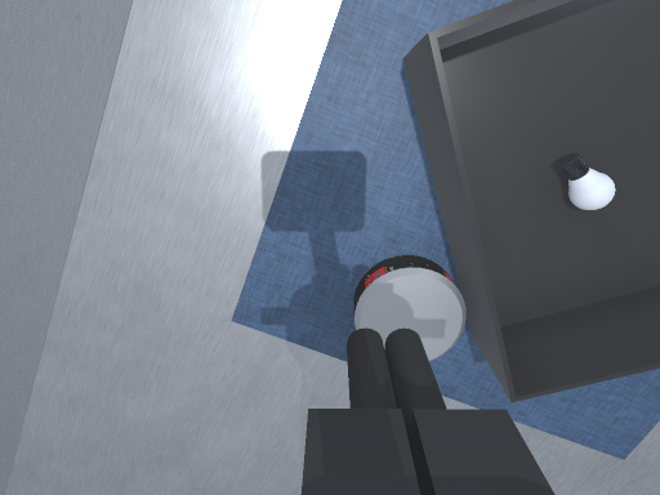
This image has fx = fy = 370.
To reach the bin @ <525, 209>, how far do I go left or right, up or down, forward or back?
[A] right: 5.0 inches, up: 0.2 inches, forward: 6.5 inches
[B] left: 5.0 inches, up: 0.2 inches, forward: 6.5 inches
A
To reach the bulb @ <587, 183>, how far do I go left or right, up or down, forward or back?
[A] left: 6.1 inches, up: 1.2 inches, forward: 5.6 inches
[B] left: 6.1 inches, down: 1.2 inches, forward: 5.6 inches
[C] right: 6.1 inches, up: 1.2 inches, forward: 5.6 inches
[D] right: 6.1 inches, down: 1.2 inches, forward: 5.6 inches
C
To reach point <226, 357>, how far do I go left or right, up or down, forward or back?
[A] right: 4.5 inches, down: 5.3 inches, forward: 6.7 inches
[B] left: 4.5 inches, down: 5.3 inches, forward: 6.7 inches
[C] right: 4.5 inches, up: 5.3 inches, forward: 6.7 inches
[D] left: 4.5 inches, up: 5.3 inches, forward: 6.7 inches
B
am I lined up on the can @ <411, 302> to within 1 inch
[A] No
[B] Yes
A
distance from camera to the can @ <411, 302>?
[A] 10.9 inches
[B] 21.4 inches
A
